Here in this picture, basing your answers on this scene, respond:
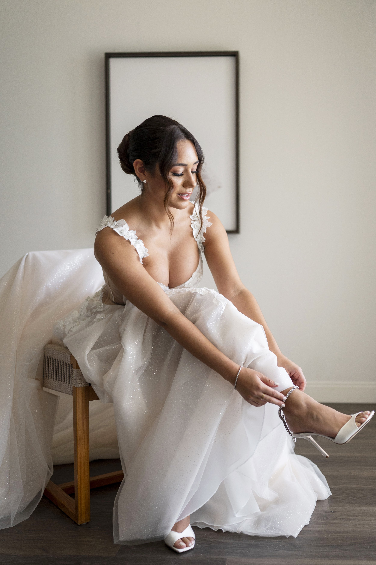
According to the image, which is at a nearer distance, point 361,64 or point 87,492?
point 87,492

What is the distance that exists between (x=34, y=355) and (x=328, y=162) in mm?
1784

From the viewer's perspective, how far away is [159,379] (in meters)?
1.27

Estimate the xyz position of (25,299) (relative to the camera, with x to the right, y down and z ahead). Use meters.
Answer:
(-0.54, 0.06, 1.55)

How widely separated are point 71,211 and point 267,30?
138 cm

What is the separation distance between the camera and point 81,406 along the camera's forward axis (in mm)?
1304

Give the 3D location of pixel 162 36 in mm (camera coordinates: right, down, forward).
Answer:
(-130, -1270, 2398)

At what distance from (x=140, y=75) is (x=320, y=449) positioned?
1.99 metres

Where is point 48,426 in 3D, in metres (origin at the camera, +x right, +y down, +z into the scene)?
(-0.44, 0.46, 1.48)

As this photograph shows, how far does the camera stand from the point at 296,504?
51.5 inches

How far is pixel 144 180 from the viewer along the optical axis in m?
1.45

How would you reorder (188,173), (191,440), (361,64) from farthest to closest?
(361,64) > (188,173) > (191,440)

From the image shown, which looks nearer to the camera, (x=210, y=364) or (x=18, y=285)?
(x=210, y=364)

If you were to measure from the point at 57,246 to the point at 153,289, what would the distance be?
137 cm

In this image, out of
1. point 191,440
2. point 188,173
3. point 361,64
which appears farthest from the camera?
point 361,64

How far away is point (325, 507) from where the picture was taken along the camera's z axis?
138 centimetres

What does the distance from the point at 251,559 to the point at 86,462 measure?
51 cm

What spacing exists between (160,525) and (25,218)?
1793mm

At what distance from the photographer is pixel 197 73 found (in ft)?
7.85

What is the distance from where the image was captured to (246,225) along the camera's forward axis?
2467 millimetres

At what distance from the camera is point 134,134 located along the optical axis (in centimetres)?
142

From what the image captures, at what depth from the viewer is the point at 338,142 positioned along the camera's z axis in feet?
7.97
